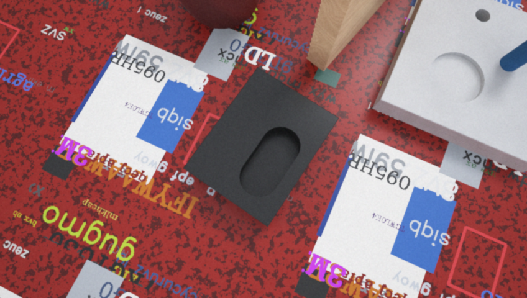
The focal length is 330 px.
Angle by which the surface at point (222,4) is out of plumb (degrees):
5
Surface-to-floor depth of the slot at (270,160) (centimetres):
1.6
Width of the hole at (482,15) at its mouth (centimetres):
1.4
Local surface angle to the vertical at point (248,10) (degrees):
13
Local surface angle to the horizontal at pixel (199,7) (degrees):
83
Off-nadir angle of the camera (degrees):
13
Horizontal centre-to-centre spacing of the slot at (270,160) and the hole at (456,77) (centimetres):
18.4
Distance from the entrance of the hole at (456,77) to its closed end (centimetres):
0.5
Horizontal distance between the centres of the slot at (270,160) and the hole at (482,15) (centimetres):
24.4
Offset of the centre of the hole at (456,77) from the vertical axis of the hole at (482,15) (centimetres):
7.0
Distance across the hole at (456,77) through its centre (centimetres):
4.9
